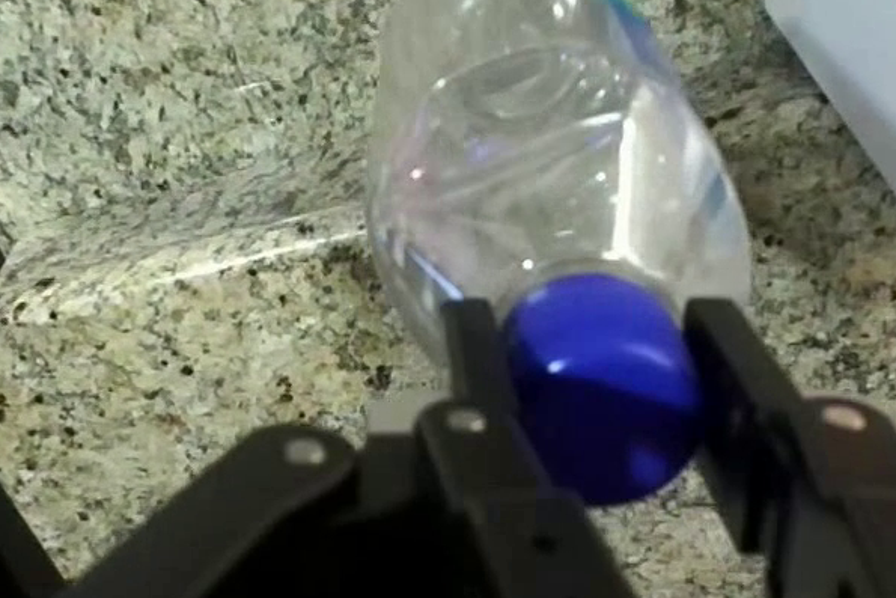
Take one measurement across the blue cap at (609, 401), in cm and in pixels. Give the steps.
Real size ≈ 3.4 cm
Edge pixels: (560, 277), (648, 496)
Size in the image = sqrt((648 - 560)^2 + (496 - 277)^2) = 236 px
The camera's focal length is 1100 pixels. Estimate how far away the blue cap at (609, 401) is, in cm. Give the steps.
Distance from the camera = focal length * real size / size in the image = 1100 * 3.4 / 236 = 15.8 cm
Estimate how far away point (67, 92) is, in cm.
61.1
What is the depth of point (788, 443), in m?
0.129
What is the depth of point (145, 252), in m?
0.556
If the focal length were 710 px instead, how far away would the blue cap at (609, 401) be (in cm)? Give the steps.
Distance from the camera = focal length * real size / size in the image = 710 * 3.4 / 236 = 10.2 cm
